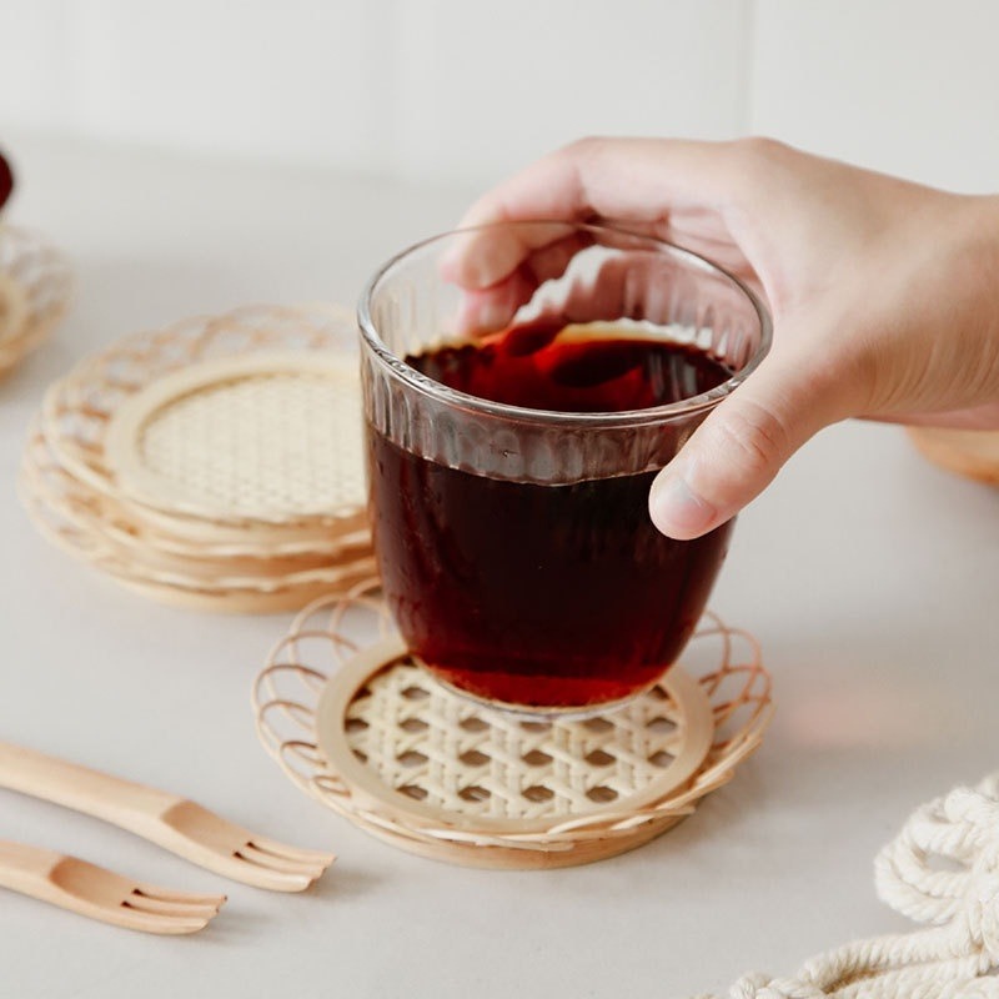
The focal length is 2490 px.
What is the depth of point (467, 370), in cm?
59.5
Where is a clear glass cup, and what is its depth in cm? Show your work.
Pixel: (531, 477)
Endpoints: (527, 709), (553, 222)
Apparent size = √((553 − 527)² + (709 − 222)²) = 488 px
True size ≈ 10.9 cm
Depth = focal length × true size ÷ apparent size = 2490 × 10.9 ÷ 488 = 55.6 cm
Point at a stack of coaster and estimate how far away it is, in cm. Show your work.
Pixel: (210, 461)
Endpoints: (20, 481), (360, 443)
Apparent size = √((360 − 20)² + (481 − 443)²) = 342 px
True size ≈ 9.2 cm
Depth = focal length × true size ÷ apparent size = 2490 × 9.2 ÷ 342 = 67.0 cm
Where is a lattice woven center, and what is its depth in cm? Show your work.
Pixel: (506, 751)
Endpoints: (346, 733), (668, 763)
Apparent size = √((668 − 346)² + (763 − 733)²) = 323 px
True size ≈ 7.5 cm
Depth = focal length × true size ÷ apparent size = 2490 × 7.5 ÷ 323 = 57.8 cm
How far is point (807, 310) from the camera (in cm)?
56.3
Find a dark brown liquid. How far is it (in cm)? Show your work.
Pixel: (541, 541)
Endpoints: (522, 702), (563, 342)
Apparent size = √((563 − 522)² + (702 − 342)²) = 362 px
True size ≈ 8.0 cm
Depth = focal length × true size ÷ apparent size = 2490 × 8.0 ÷ 362 = 55.0 cm
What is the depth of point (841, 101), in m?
0.848
